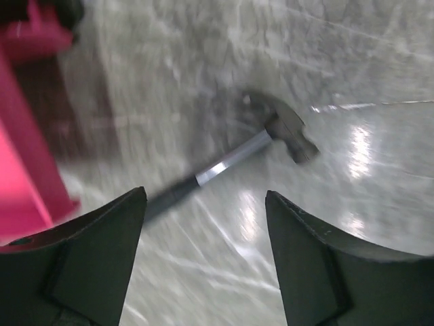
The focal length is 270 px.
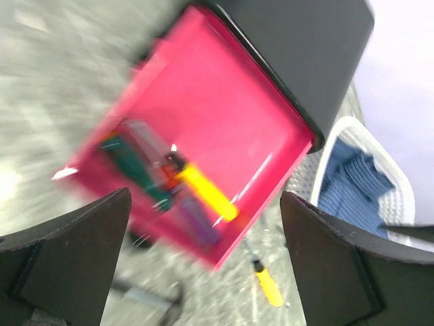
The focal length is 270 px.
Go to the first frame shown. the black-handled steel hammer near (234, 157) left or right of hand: Right
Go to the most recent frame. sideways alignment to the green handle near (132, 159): Left: 65 mm
